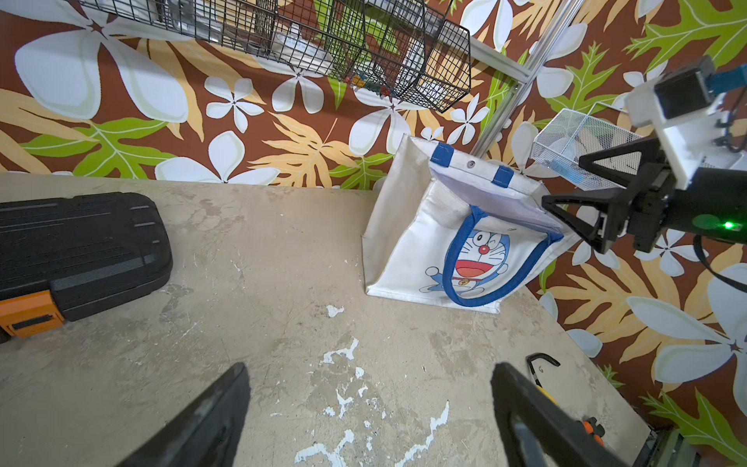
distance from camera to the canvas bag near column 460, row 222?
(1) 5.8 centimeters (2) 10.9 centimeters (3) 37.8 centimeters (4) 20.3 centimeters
(3)
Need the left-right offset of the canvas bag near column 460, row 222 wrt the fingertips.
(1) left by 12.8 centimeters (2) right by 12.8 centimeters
(2)
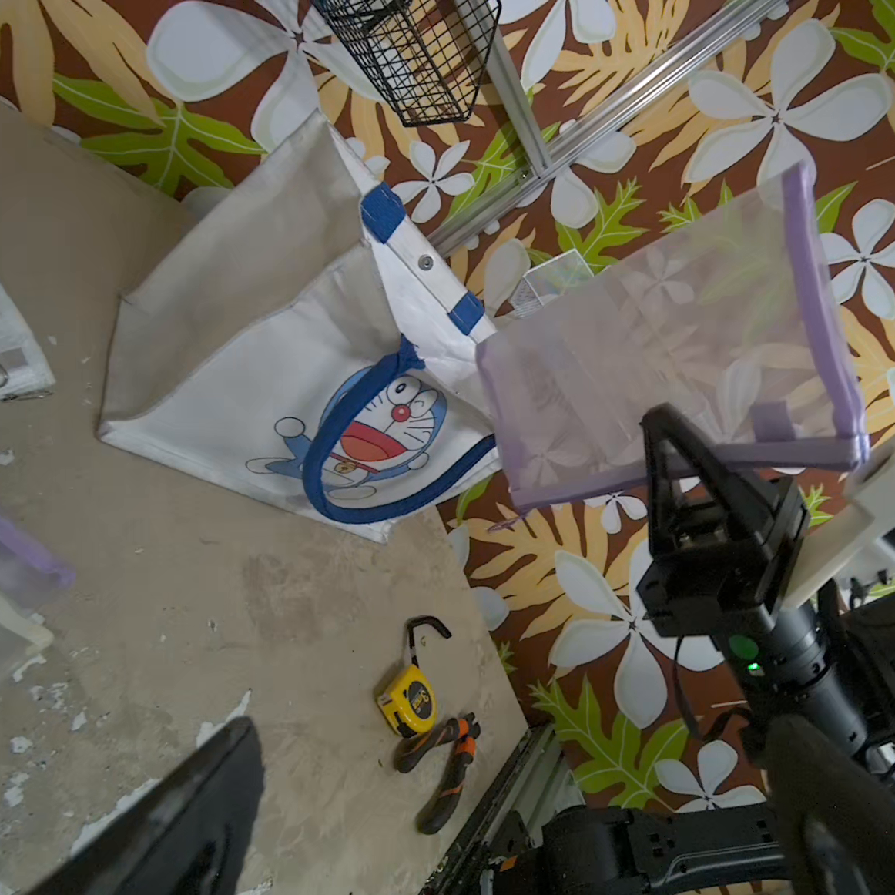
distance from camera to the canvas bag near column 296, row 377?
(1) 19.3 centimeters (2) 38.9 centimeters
(2)
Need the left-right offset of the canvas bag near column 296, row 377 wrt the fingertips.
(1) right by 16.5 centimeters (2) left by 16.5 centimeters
(2)
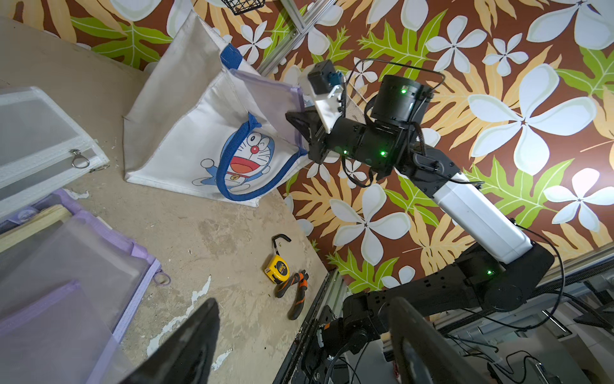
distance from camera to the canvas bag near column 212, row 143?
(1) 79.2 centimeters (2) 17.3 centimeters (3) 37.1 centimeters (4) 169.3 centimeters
(3)
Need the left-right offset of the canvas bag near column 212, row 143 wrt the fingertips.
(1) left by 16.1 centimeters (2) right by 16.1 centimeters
(1)
